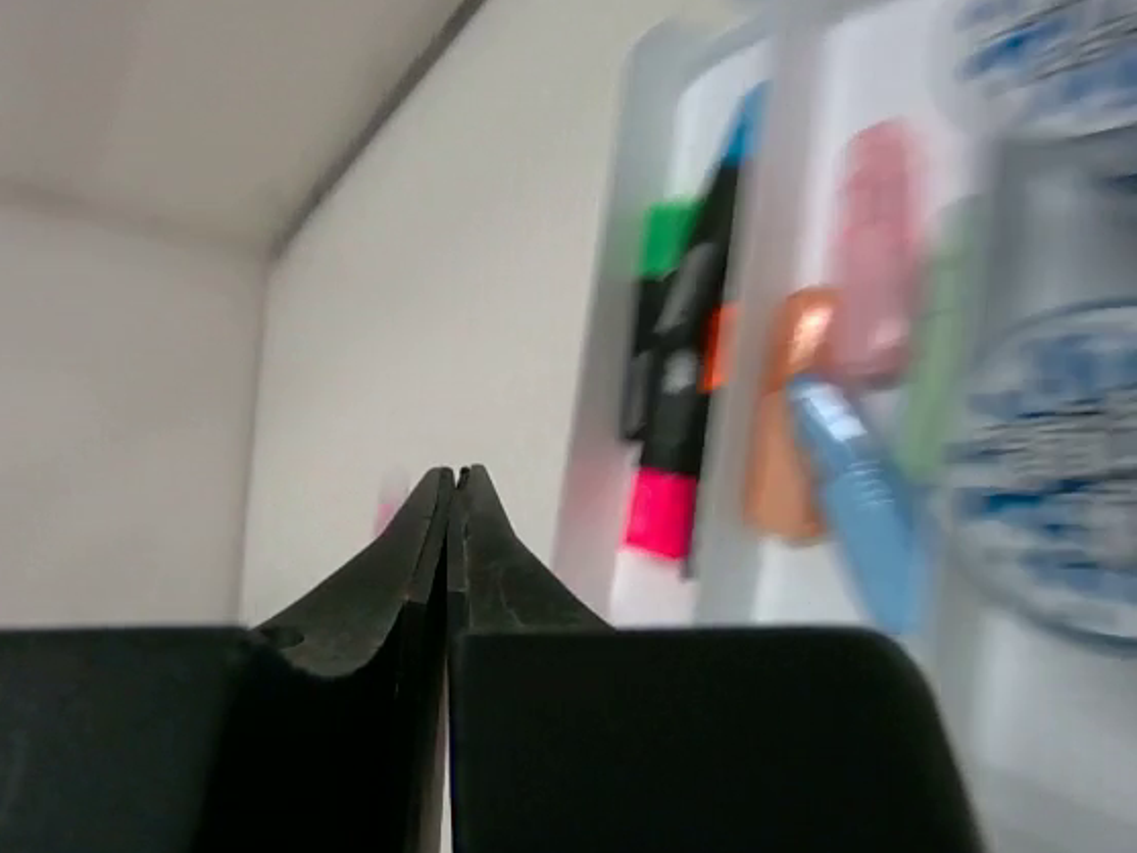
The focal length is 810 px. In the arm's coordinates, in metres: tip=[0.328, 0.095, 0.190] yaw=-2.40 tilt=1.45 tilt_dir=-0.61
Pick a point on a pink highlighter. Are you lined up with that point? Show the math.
Pink highlighter: at (876, 252)
Going straight down, the gripper lands at: (951, 566)
Gap right in the image ≈ 0.001 m
Gap up in the image ≈ 0.101 m
Image right, in the arm's axes = (cos(yaw), sin(yaw)) = (cos(-2.40), sin(-2.40)) = (-0.737, -0.675)
Image up, in the arm's axes = (-sin(yaw), cos(yaw)) = (0.675, -0.737)
Move = gap right * image right + gap up * image up = 0.001 * (-0.737, -0.675) + 0.101 * (0.675, -0.737) = (0.067, -0.075) m
New position = tip + move = (0.328, 0.095) + (0.067, -0.075) = (0.395, 0.020) m
Length of the move = sqrt(0.067^2 + (-0.075)^2) = 0.101 m
Lined up (within 0.02 m)? 0.101 >= 0.02, so no
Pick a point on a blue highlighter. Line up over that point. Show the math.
Blue highlighter: at (866, 500)
Going straight down, the gripper lands at: (951, 566)
Gap right in the image ≈ -0.019 m
Gap up in the image ≈ 0.023 m
Image right, in the arm's axes = (cos(yaw), sin(yaw)) = (cos(-2.40), sin(-2.40)) = (-0.737, -0.675)
Image up, in the arm's axes = (-sin(yaw), cos(yaw)) = (0.675, -0.737)
Move = gap right * image right + gap up * image up = -0.019 * (-0.737, -0.675) + 0.023 * (0.675, -0.737) = (0.030, -0.004) m
New position = tip + move = (0.328, 0.095) + (0.030, -0.004) = (0.358, 0.091) m
Length of the move = sqrt(0.030^2 + (-0.004)^2) = 0.030 m
Already lined up (within 0.02 m)? 0.030 >= 0.02, so no
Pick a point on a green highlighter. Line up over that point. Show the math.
Green highlighter: at (940, 337)
Going straight down, the gripper lands at: (951, 566)
Gap right in the image ≈ 0.013 m
Gap up in the image ≈ 0.064 m
Image right, in the arm's axes = (cos(yaw), sin(yaw)) = (cos(-2.40), sin(-2.40)) = (-0.737, -0.675)
Image up, in the arm's axes = (-sin(yaw), cos(yaw)) = (0.675, -0.737)
Move = gap right * image right + gap up * image up = 0.013 * (-0.737, -0.675) + 0.064 * (0.675, -0.737) = (0.034, -0.056) m
New position = tip + move = (0.328, 0.095) + (0.034, -0.056) = (0.362, 0.039) m
Length of the move = sqrt(0.034^2 + (-0.056)^2) = 0.066 m
Already lined up (within 0.02 m)? 0.066 >= 0.02, so no
